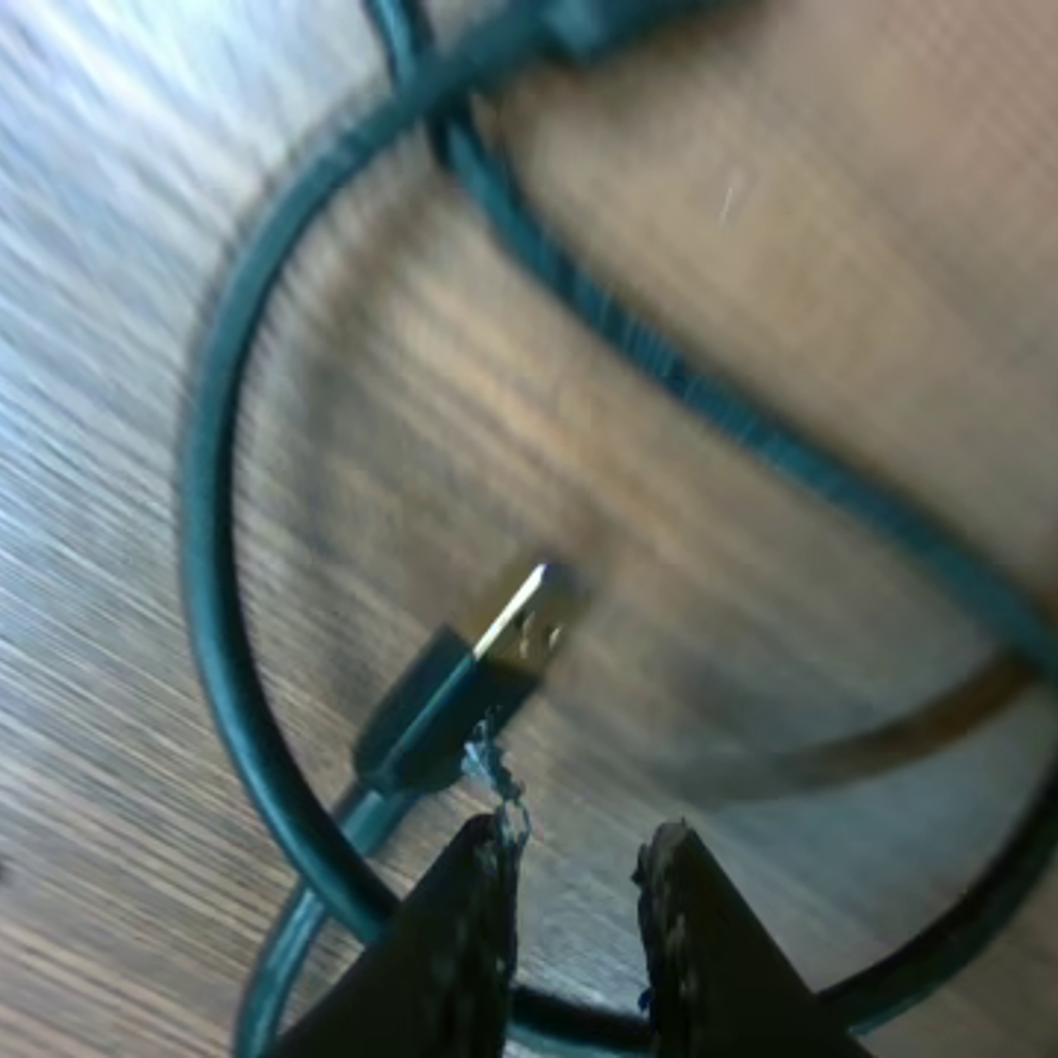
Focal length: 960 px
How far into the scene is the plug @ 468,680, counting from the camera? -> About 116 millimetres.
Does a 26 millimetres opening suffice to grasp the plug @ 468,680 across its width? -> Yes.
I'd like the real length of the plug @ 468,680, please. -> About 37 millimetres.
